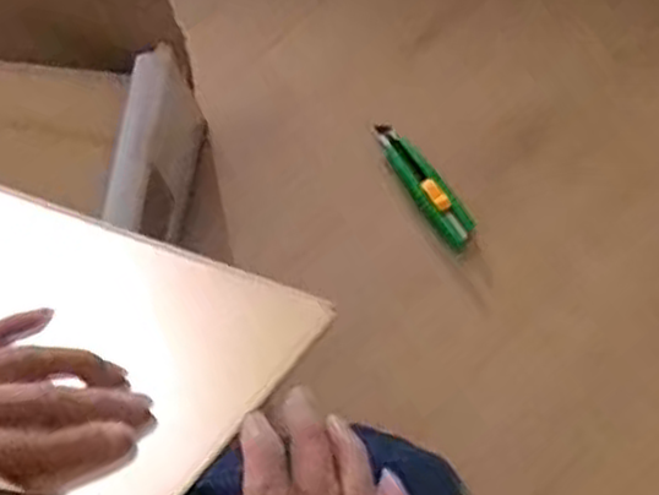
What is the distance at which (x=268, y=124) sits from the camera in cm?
100.2

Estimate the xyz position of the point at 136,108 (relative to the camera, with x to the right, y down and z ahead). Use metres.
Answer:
(-0.183, -0.132, 0.849)

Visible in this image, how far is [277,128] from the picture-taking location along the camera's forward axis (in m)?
0.996

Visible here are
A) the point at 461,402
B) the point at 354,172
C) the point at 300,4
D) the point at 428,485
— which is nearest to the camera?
the point at 428,485

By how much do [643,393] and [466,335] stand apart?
0.181m

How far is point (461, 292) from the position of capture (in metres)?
0.908

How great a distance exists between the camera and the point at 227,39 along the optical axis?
3.411 ft

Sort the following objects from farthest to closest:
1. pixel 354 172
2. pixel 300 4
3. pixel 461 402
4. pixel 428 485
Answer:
pixel 300 4 → pixel 354 172 → pixel 461 402 → pixel 428 485

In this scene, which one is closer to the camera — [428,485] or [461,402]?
[428,485]

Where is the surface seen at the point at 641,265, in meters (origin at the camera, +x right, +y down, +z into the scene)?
(0.323, 0.018, 0.940)

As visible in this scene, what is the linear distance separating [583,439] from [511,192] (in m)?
0.263

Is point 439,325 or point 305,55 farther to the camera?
point 305,55

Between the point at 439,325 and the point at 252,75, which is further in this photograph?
the point at 252,75

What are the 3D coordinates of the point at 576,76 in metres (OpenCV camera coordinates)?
(0.277, -0.192, 1.012)

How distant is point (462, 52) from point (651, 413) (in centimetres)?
43.6

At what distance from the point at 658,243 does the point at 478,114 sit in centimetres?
23.2

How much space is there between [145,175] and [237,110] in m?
0.214

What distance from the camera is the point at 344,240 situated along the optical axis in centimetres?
92.9

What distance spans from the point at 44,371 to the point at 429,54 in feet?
2.206

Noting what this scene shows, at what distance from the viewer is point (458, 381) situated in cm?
87.7

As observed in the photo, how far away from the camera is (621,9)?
1046 millimetres

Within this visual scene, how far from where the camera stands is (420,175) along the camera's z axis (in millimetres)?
943

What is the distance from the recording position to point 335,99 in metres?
1.003
